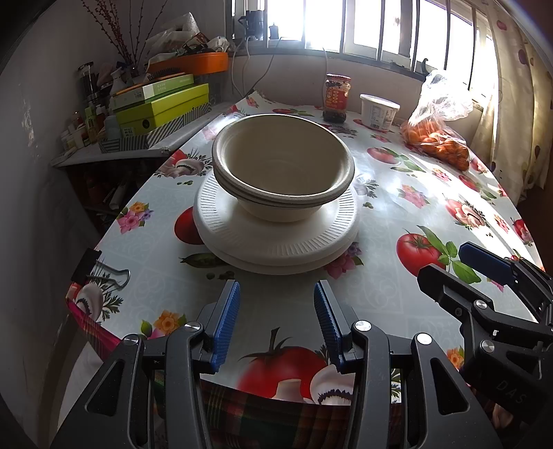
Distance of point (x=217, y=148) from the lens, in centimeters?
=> 17.2 cm, roughly.
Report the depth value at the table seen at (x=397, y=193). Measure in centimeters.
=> It's about 27.2 cm away.
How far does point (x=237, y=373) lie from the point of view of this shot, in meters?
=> About 0.120 m from the camera.
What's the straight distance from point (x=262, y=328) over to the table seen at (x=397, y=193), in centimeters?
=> I'd say 26.1 cm.
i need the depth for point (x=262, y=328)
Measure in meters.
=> The camera is 0.147 m from point (x=262, y=328).
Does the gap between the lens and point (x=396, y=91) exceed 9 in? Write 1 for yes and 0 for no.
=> 1
